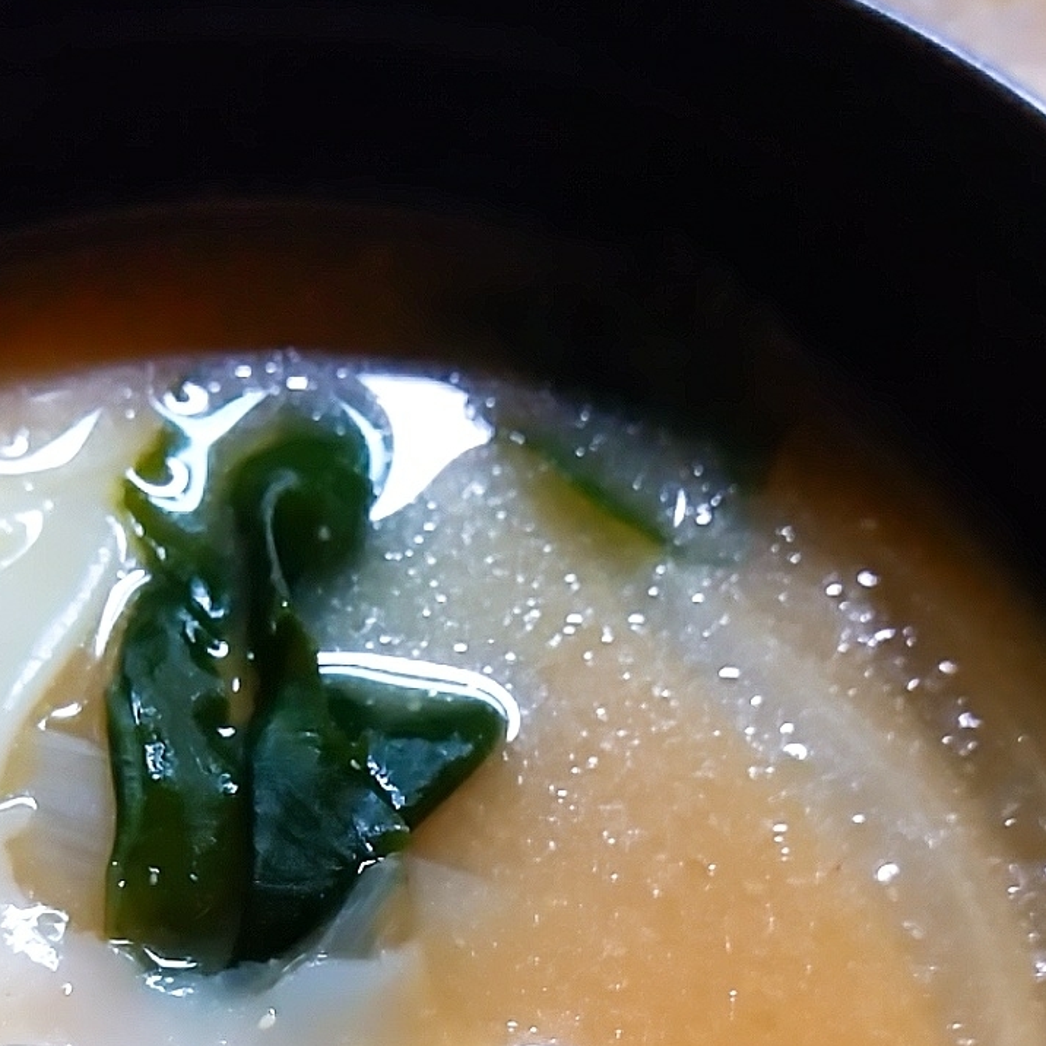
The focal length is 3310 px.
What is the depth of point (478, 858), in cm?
16.3
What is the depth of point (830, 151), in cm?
15.8
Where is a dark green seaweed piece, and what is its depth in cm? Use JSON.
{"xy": [257, 691], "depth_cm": 16.3}
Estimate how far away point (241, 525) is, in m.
0.17
